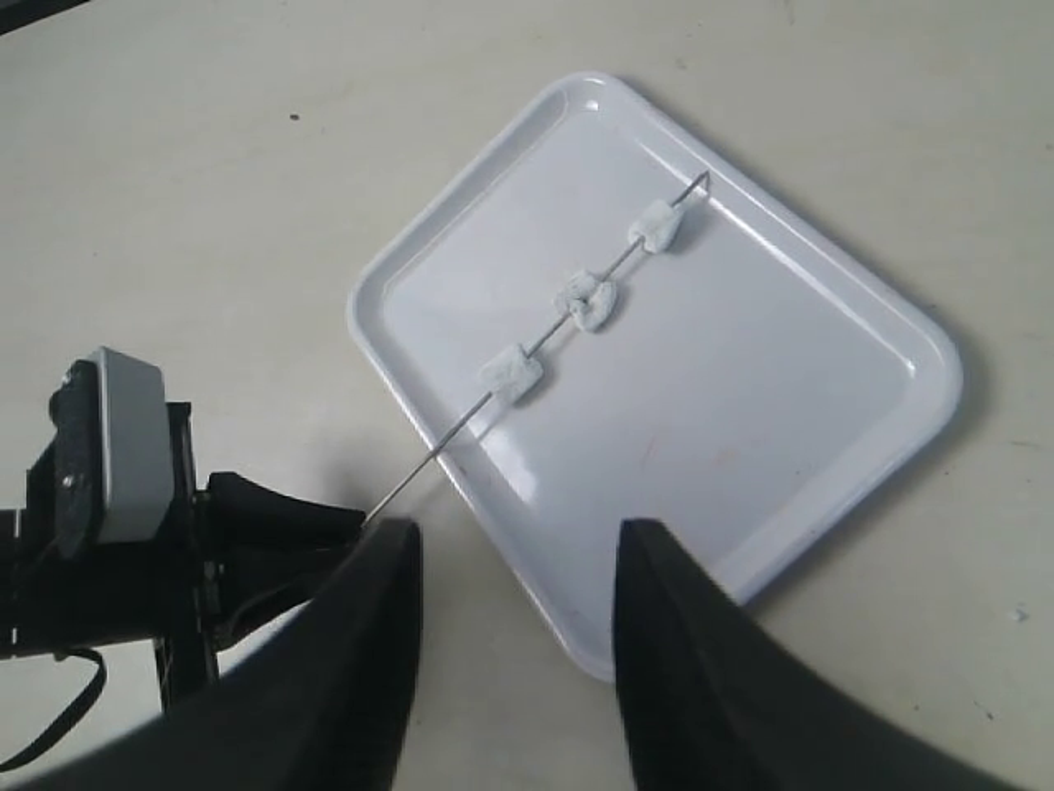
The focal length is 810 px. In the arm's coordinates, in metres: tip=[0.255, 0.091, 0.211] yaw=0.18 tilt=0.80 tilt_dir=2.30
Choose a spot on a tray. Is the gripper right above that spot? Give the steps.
Tray: pixel (763, 379)
Going straight down, the gripper lands at: (788, 606)
Offset right in the picture: about -0.004 m
Offset up in the picture: about 0.091 m
Picture right, in the arm's axes = (cos(yaw), sin(yaw)) = (cos(0.18), sin(0.18)) = (0.984, 0.179)
Picture up, in the arm's axes = (-sin(yaw), cos(yaw)) = (-0.179, 0.984)
Move = offset right * picture right + offset up * picture up = -0.004 * (0.984, 0.179) + 0.091 * (-0.179, 0.984) = (-0.020, 0.089) m
New position = tip + move = (0.255, 0.091) + (-0.020, 0.089) = (0.235, 0.180) m
Length of the move = sqrt((-0.020)^2 + 0.089^2) = 0.091 m
Lined up (within 0.02 m)? 0.091 >= 0.02, so no
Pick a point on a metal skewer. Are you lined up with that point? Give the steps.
Metal skewer: pixel (605, 276)
Going straight down, the gripper lands at: (788, 606)
Offset right in the picture: about -0.075 m
Offset up in the picture: about 0.153 m
Picture right, in the arm's axes = (cos(yaw), sin(yaw)) = (cos(0.18), sin(0.18)) = (0.984, 0.179)
Picture up, in the arm's axes = (-sin(yaw), cos(yaw)) = (-0.179, 0.984)
Move = offset right * picture right + offset up * picture up = -0.075 * (0.984, 0.179) + 0.153 * (-0.179, 0.984) = (-0.101, 0.137) m
New position = tip + move = (0.255, 0.091) + (-0.101, 0.137) = (0.154, 0.228) m
Length of the move = sqrt((-0.101)^2 + 0.137^2) = 0.170 m
Lined up (within 0.02 m)? 0.170 >= 0.02, so no
